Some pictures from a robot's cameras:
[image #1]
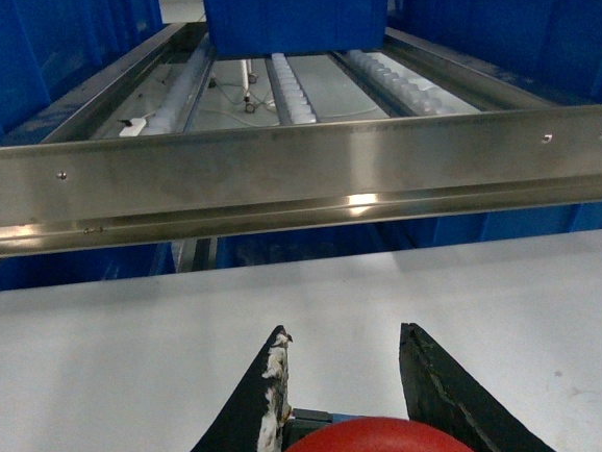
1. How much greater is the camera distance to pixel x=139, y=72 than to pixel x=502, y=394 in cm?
31.1
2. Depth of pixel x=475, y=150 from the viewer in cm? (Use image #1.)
37.2
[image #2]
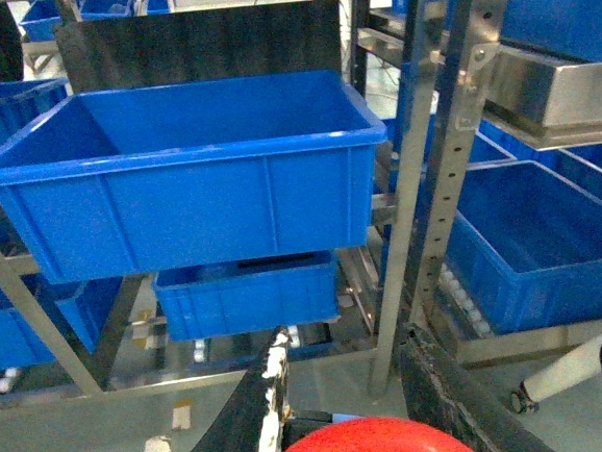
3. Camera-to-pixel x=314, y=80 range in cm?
78.2
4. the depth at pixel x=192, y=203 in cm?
51.3
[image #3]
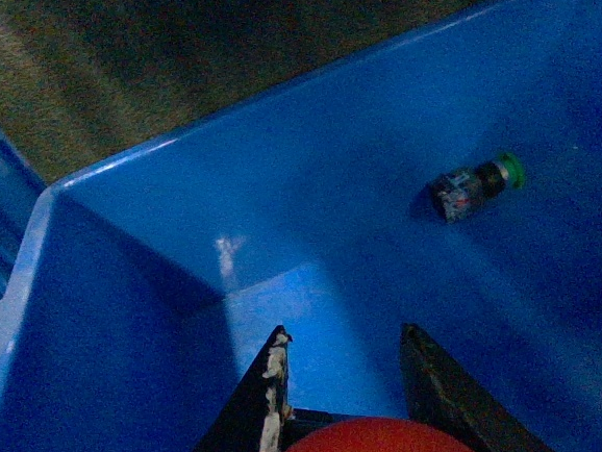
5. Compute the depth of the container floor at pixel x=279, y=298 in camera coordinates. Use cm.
38.6
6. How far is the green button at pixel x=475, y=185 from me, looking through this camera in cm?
37.1
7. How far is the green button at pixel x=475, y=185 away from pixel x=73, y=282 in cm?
32.3
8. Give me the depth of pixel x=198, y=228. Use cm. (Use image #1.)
38.4
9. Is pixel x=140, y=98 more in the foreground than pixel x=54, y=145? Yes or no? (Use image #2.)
no
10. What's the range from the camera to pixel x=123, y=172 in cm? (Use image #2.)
48.0
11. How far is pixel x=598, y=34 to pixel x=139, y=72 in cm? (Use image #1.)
59.2
